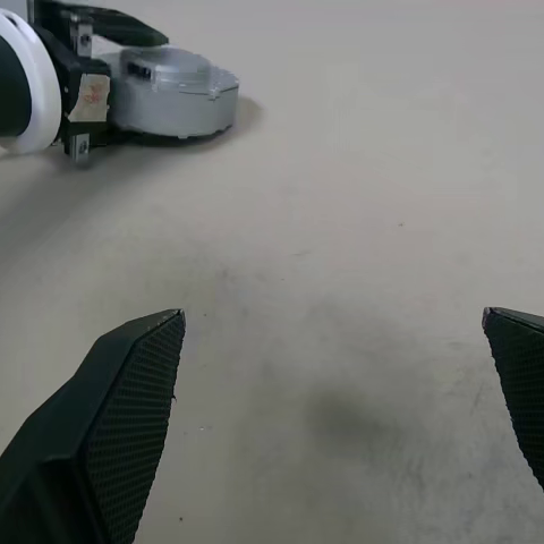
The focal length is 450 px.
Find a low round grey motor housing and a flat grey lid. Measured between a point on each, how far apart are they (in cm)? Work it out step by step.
Low round grey motor housing: at (188, 112), depth ≈ 26.1 cm
Flat grey lid: at (177, 77), depth ≈ 24.9 cm
Difference in the image plane ≈ 1.6 cm
Depth difference = 26.1 - 24.9 = 1.2 cm
Total distance = sqrt(difference in the image plane^2 + depth difference^2) = sqrt(1.6^2 + 1.2^2) = 2.0 cm
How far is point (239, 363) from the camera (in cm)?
16.2
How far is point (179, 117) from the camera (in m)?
0.261
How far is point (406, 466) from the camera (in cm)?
13.2
